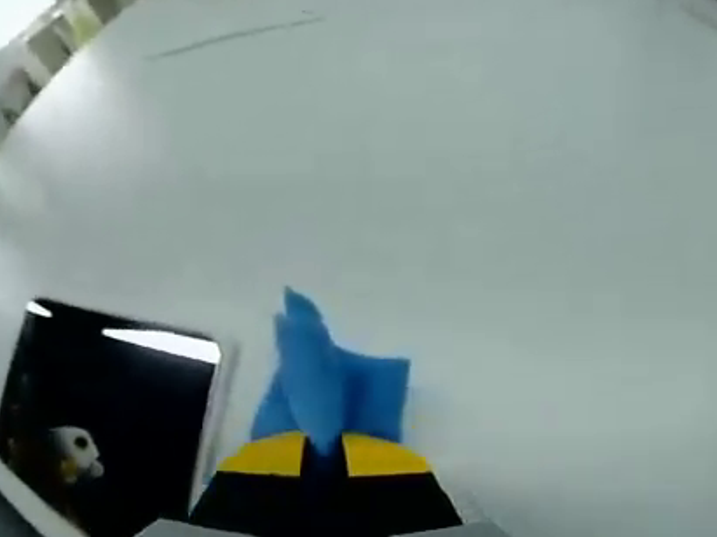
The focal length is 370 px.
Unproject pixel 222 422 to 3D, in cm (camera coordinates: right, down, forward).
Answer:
(-7.1, 8.4, 17.6)

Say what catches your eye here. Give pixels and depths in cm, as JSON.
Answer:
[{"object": "white table", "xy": [513, 157], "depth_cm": 22.8}, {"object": "blue cloth", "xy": [330, 375], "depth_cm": 11.0}]

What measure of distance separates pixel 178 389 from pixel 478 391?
0.534 ft

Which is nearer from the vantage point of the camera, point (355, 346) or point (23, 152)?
point (355, 346)

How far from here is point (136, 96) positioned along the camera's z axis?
14.47 inches

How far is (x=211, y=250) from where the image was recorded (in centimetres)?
23.0

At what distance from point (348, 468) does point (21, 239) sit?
1.441 ft

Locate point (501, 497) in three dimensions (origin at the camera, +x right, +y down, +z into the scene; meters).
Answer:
(0.072, 0.107, 0.141)

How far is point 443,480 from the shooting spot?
150 millimetres

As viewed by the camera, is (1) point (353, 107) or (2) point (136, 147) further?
(2) point (136, 147)

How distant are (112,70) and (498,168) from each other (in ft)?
1.99

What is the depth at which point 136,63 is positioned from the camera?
0.43 m

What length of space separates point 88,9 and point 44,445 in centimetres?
396.8

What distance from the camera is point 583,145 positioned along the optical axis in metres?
0.23

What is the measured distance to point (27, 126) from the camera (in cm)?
46.9

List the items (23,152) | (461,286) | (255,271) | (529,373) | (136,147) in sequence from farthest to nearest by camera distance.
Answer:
(23,152) > (136,147) > (255,271) > (461,286) > (529,373)

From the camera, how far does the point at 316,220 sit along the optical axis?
0.743 ft

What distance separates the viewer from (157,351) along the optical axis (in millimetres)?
197
